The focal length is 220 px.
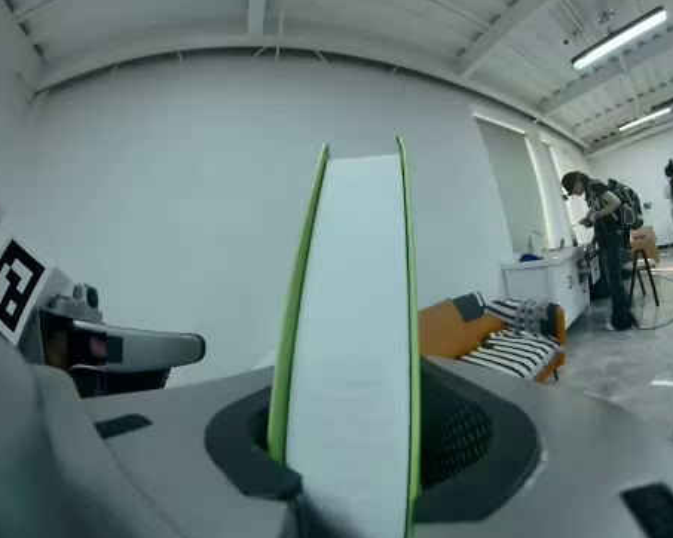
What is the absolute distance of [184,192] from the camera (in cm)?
122.3

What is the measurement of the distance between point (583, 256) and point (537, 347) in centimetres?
161.6

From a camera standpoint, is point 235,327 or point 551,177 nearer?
point 235,327

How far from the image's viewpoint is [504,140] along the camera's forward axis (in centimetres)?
237.8

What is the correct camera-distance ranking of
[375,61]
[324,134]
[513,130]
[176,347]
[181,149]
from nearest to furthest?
[176,347], [181,149], [324,134], [375,61], [513,130]

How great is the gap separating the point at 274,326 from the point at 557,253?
2576mm

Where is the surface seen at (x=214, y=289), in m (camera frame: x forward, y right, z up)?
(1.232, -0.688, -0.119)

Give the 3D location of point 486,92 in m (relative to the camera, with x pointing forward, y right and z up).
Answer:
(1.901, 1.781, 2.161)

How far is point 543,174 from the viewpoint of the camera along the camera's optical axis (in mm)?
2563

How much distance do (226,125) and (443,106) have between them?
6.778 feet

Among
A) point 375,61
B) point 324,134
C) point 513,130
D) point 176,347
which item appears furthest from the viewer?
point 513,130

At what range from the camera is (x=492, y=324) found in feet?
4.477

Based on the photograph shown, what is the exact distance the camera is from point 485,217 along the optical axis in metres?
1.792

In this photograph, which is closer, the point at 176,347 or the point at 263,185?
the point at 176,347

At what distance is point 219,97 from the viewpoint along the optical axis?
4.266ft

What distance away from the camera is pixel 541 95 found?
1997 millimetres

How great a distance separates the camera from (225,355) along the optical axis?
1211 mm

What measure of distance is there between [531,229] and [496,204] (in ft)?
3.578

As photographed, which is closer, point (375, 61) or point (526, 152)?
point (375, 61)

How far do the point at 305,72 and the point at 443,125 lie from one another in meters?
1.382

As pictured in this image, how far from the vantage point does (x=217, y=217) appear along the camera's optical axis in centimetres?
126.5

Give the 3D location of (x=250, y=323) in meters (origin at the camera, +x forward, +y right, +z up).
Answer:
(1.266, -0.491, -0.309)

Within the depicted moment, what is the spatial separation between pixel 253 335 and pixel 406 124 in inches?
78.43
